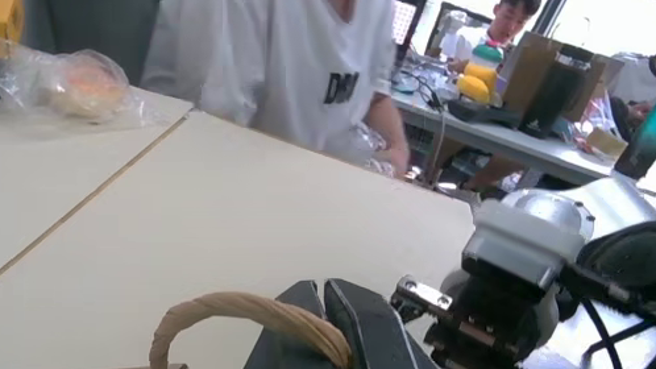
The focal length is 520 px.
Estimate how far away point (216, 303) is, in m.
0.076
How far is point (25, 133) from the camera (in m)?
0.566
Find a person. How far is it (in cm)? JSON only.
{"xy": [291, 19], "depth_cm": 80.3}
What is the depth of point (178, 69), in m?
0.838
